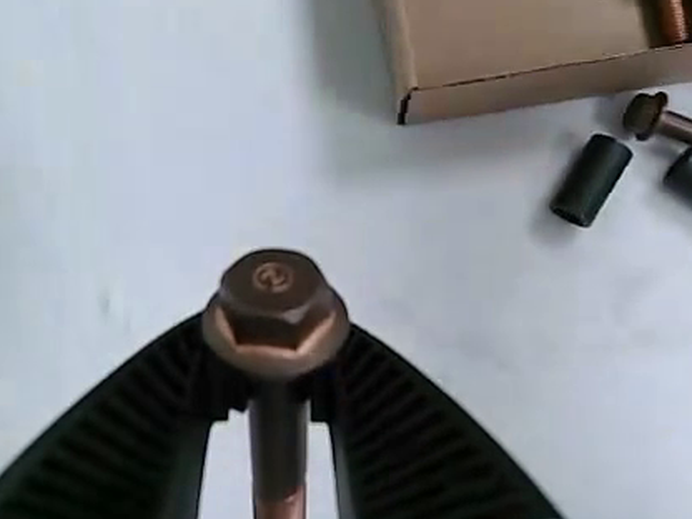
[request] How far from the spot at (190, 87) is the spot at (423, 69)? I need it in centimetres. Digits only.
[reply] 10
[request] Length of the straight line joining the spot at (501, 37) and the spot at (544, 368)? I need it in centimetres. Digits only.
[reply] 14
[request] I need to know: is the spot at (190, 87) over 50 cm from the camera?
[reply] no
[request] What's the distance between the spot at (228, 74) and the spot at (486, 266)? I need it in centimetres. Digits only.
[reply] 14
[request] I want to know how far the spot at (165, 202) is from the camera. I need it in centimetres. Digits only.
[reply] 32
